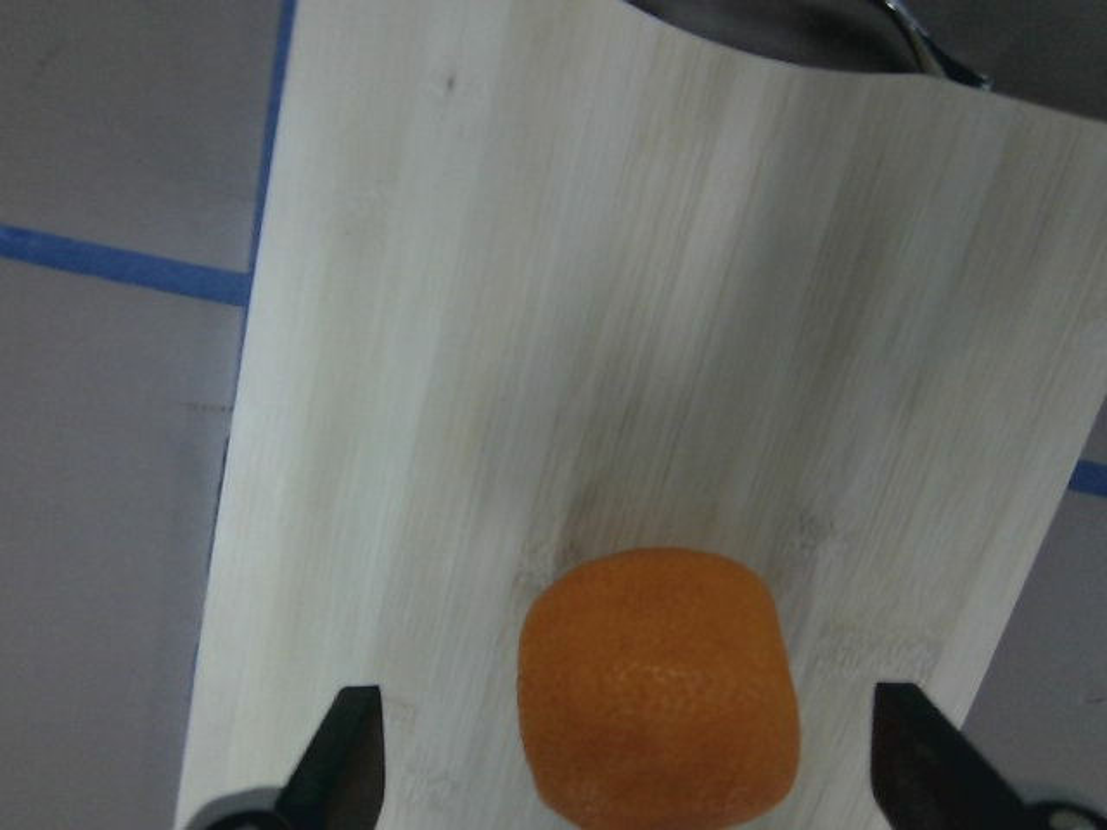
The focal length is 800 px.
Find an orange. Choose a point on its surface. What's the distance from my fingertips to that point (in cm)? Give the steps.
Where the fingertips would meet: pixel (620, 705), depth ≈ 16.0 cm
Orange: pixel (658, 683), depth ≈ 18.1 cm
Ahead = object depth - fingertip depth = 18.1 - 16.0 = 2.1 cm
Right of the fingertips ≈ 1.0 cm
Down from the fingertips ≈ 0.3 cm
Total distance = sqrt(ahead^2 + right^2 + down^2) = sqrt(2.1^2 + 1.0^2 + 0.3^2) = 2.3 cm
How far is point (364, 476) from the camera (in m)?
0.240
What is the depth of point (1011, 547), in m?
0.240
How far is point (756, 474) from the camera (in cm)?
23.6
